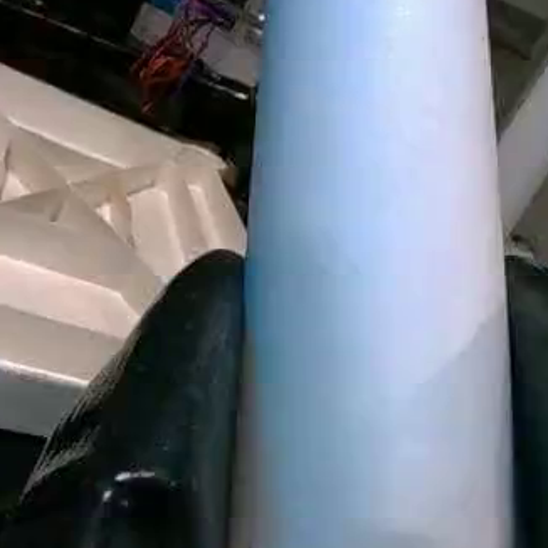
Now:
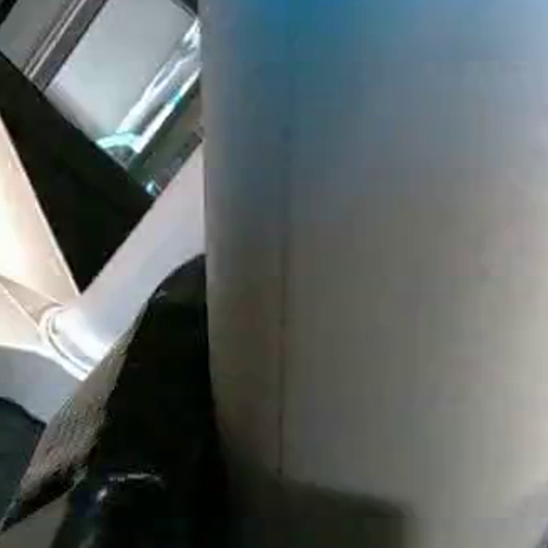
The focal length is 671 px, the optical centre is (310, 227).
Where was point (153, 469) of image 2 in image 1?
on the gripper
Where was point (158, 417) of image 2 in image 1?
on the gripper
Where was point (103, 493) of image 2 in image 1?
on the gripper
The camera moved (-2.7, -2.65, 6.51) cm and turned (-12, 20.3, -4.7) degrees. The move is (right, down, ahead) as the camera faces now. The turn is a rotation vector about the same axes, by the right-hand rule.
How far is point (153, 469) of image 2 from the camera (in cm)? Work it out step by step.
In image 1: it moves with the camera, so can't triangulate
Depth by eye ~ 6.3 cm
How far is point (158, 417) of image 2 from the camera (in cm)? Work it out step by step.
In image 1: it moves with the camera, so can't triangulate
Depth by eye ~ 6.9 cm
